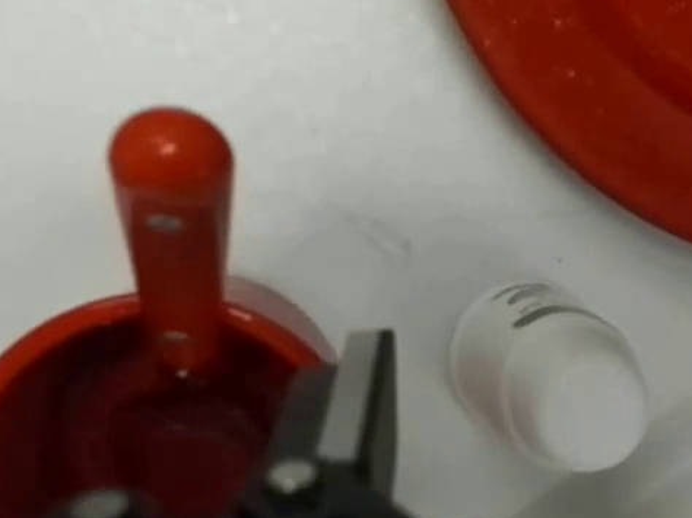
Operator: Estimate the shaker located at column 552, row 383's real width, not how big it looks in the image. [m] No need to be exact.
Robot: Approximately 0.04 meters.
